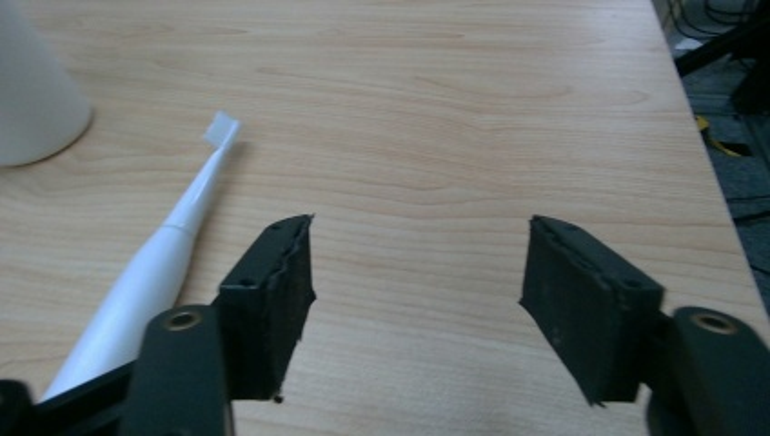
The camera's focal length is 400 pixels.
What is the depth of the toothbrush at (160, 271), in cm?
16.3
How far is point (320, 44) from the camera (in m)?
0.302
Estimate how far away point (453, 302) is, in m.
0.163
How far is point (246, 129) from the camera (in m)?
0.245
